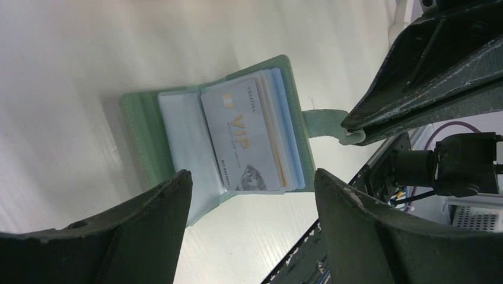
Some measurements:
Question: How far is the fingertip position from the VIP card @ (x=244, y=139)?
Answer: 54 millimetres

